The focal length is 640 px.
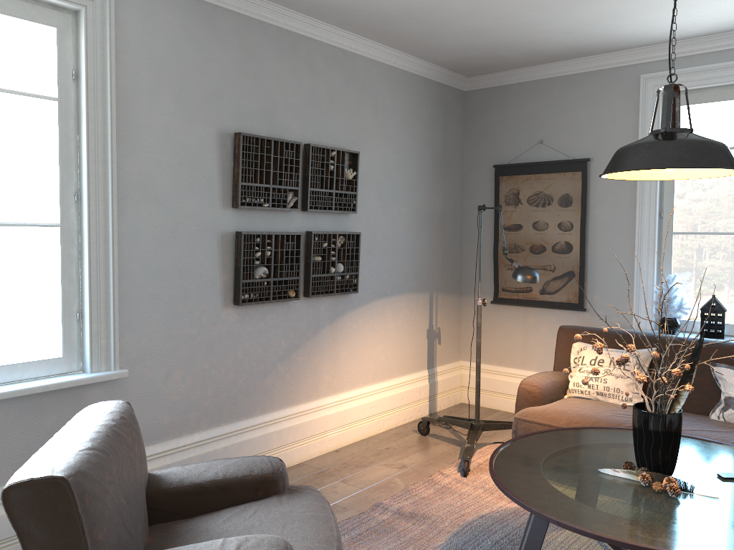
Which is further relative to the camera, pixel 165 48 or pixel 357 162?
pixel 357 162

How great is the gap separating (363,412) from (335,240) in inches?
49.1

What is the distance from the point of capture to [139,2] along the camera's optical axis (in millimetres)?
3062

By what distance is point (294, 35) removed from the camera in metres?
3.85

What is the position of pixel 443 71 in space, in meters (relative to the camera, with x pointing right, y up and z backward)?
(0.60, 1.57, -4.99)

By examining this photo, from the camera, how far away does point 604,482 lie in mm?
2433

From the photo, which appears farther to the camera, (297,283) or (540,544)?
(297,283)

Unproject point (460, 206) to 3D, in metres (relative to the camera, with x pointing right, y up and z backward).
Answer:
(0.79, 0.55, -5.39)

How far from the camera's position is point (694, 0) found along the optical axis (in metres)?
3.51

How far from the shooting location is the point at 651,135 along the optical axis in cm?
237

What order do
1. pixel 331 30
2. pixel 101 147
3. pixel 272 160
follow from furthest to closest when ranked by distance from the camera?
pixel 331 30 → pixel 272 160 → pixel 101 147

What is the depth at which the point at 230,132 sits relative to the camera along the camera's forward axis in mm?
3510

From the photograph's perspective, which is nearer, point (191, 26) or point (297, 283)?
point (191, 26)

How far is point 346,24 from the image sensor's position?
13.0 feet

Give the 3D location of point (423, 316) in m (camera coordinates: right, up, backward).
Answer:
(0.45, -0.36, -5.03)

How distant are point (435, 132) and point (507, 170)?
65 cm

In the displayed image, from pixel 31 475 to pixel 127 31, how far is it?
7.13 feet

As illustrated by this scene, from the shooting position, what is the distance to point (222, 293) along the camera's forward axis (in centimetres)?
351

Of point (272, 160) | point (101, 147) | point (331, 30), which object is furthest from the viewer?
point (331, 30)

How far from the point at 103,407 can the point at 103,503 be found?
0.57 meters

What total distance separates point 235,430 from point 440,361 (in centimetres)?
214

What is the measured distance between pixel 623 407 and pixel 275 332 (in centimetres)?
205

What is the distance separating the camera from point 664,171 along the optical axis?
2.63 m
